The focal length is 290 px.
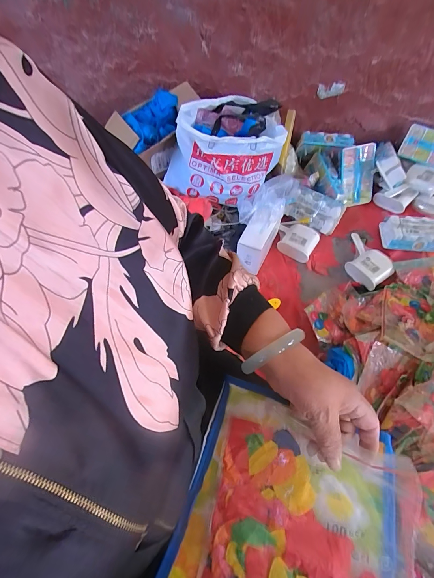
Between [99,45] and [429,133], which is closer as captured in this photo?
[99,45]

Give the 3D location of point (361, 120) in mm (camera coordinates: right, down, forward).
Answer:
(462, -538, 935)

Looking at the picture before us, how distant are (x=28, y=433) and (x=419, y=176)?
1167mm

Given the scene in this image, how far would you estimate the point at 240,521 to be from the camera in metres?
0.285

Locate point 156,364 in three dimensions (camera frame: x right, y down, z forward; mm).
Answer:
(-46, 57, 222)

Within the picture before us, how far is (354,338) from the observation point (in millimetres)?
743

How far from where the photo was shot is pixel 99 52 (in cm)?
83.7

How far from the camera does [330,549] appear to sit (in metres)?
0.271

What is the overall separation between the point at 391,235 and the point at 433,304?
23.7 cm

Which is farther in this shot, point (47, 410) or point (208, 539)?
point (208, 539)

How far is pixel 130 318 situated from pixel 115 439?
0.078 metres

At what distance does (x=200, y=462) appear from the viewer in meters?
0.324

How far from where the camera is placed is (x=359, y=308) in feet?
2.693

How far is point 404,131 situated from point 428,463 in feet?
3.143

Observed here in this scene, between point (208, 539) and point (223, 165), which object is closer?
point (208, 539)

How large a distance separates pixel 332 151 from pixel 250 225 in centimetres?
41.7

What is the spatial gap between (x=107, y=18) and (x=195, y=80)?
0.882ft

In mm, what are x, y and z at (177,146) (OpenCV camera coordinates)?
(-103, -369, 757)

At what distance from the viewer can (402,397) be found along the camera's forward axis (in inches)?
25.45

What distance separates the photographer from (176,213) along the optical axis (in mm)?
316

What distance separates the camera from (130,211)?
8.35 inches

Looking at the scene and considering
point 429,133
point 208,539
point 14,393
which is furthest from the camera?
point 429,133

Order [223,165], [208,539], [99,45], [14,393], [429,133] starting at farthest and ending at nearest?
1. [429,133]
2. [99,45]
3. [223,165]
4. [208,539]
5. [14,393]
